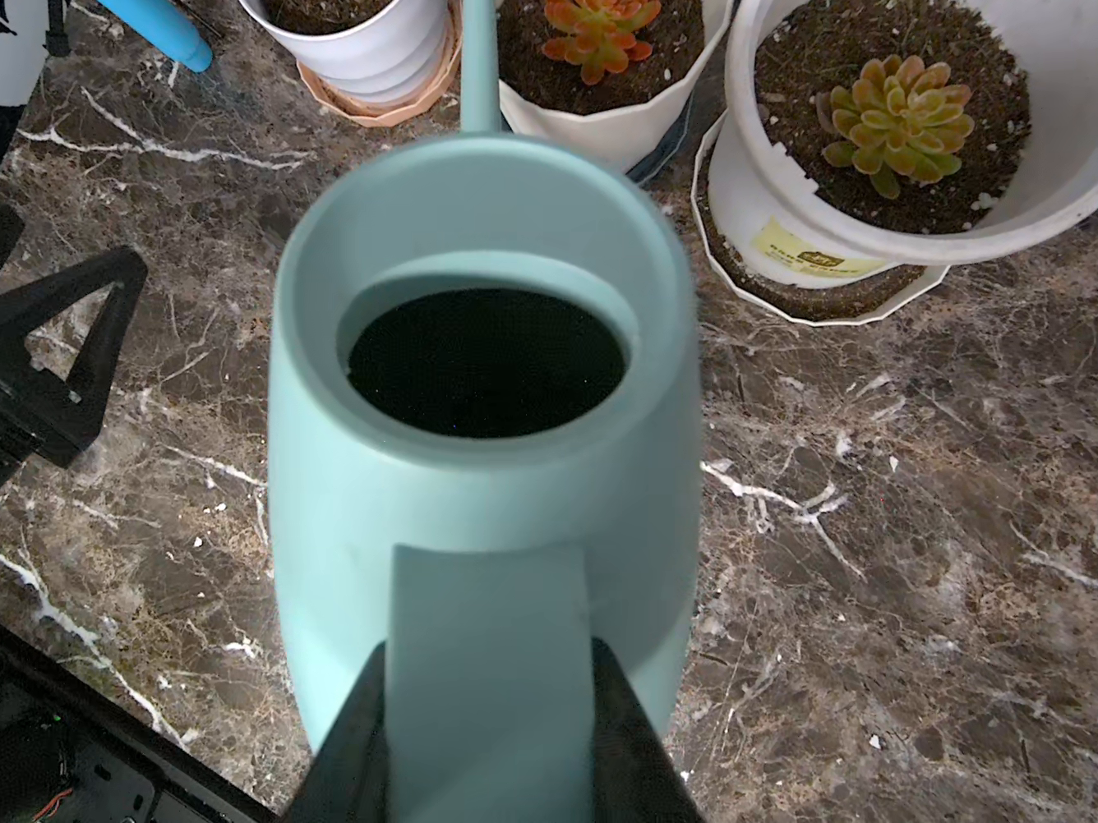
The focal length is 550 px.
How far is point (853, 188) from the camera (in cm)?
28.4
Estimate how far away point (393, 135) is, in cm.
43.4
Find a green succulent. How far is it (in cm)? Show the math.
Position in the image: (898, 119)
Endpoints: (870, 60), (922, 183)
Apparent size = sqrt((922 - 870)^2 + (183 - 60)^2) = 134 px
Real size ≈ 6.1 cm
Distance = focal length * real size / apparent size = 550 * 6.1 / 134 = 25.0 cm
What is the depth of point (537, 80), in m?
0.325
